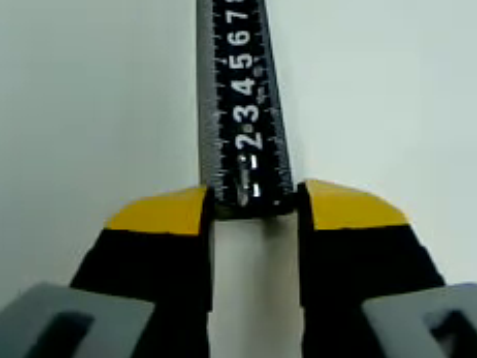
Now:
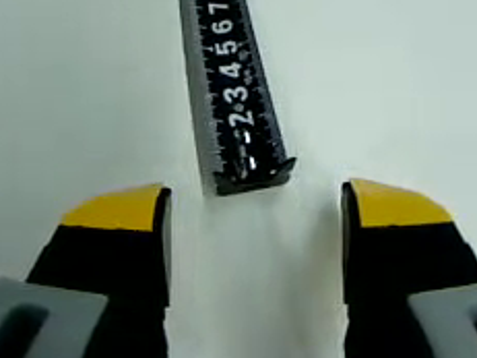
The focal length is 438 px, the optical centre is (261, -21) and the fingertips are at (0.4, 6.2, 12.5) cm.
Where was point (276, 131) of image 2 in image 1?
[285, 158]
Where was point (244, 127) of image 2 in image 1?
[251, 150]
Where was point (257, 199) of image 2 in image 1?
[258, 228]
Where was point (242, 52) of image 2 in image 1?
[257, 68]
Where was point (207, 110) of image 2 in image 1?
[213, 130]
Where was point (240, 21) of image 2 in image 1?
[258, 34]
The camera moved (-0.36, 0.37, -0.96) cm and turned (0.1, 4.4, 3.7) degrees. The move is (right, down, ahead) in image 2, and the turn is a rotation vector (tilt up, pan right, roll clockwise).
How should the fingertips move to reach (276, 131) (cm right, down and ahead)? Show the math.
Same point in image 1: (285, 158)
Lens distortion: too large to triangulate
Depth ~ 13.3 cm
Right of the camera ~ 0.5 cm
Down from the camera ~ 4.8 cm
From the fingertips = (right, down, depth) - fingertips = (0.5, 4.8, 13.3) - (0.4, 6.2, 12.5) = (0.1, -1.4, 0.8) cm
Would closing now pinch that exact spot? maybe
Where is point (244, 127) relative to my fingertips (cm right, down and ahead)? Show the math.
Same point in image 1: (251, 150)
Lens distortion: too large to triangulate
Depth ~ 13.5 cm
Right of the camera ~ -0.5 cm
Down from the camera ~ 4.8 cm
From the fingertips = (right, down, depth) - fingertips = (-0.5, 4.8, 13.5) - (0.4, 6.2, 12.5) = (-0.9, -1.4, 1.0) cm
Would closing now pinch that exact spot? maybe
